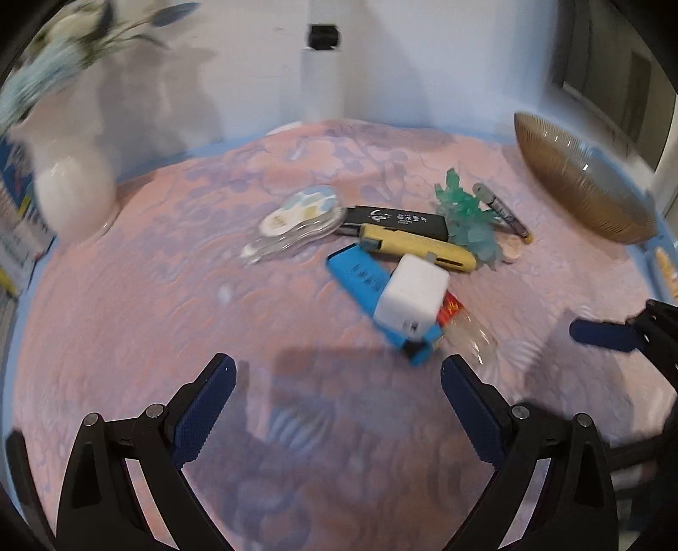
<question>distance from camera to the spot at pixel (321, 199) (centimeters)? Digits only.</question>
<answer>16.8</answer>
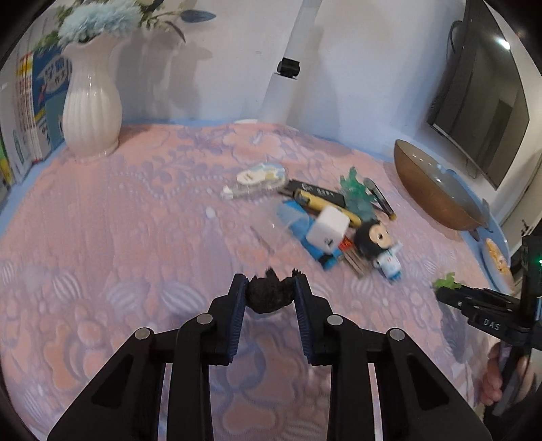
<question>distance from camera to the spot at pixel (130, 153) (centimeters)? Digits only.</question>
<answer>21.2</answer>
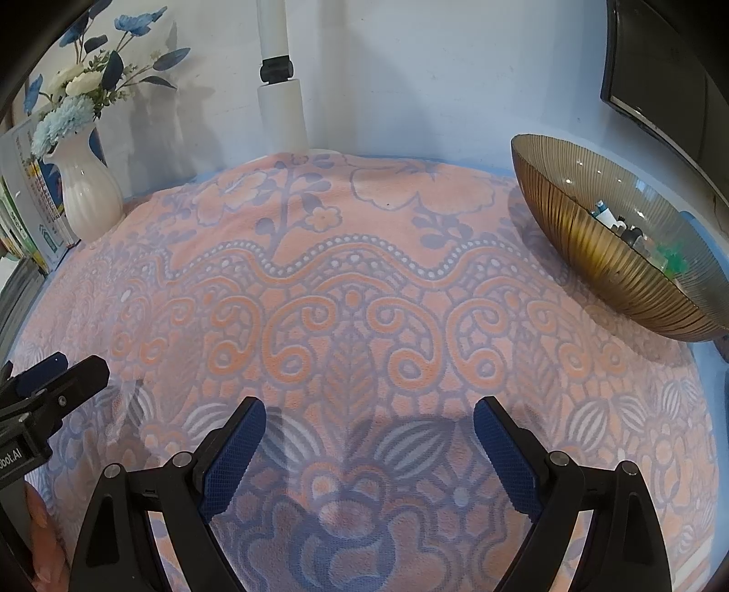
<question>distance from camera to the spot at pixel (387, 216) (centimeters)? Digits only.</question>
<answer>21.4</answer>
